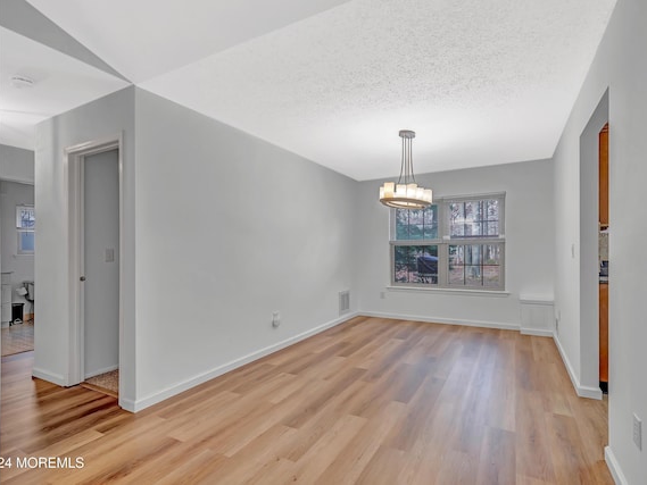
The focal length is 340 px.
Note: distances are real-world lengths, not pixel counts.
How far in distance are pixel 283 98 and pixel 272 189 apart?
1390mm

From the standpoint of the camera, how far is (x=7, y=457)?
2150 millimetres

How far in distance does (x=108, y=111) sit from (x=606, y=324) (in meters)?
4.57

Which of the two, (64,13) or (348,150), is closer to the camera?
(64,13)

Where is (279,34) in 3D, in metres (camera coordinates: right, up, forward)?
(-0.27, 1.28, 2.13)

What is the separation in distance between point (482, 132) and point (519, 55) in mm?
1570

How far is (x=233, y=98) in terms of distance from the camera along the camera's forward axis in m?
3.01

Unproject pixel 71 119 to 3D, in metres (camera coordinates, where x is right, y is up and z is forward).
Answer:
(-2.29, 1.12, 3.20)

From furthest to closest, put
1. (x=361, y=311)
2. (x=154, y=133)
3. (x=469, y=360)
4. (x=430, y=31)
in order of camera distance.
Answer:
(x=361, y=311) > (x=469, y=360) > (x=154, y=133) > (x=430, y=31)

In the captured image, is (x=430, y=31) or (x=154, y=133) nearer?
(x=430, y=31)

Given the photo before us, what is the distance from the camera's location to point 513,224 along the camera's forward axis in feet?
16.9

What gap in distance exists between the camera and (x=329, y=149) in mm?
4492

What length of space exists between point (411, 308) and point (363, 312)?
906 mm

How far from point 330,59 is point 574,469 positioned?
293 centimetres

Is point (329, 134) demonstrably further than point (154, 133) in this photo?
Yes

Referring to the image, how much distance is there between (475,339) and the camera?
4.62m

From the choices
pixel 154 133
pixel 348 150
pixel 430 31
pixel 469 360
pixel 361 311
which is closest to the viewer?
pixel 430 31

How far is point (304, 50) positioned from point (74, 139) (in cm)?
231

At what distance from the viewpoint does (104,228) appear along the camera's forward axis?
3.54 meters

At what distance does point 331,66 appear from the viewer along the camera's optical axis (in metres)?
2.46

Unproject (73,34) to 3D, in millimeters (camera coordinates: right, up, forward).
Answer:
(-1612, 1345, 2277)

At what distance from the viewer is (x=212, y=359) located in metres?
3.37

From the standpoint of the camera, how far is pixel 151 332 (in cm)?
285
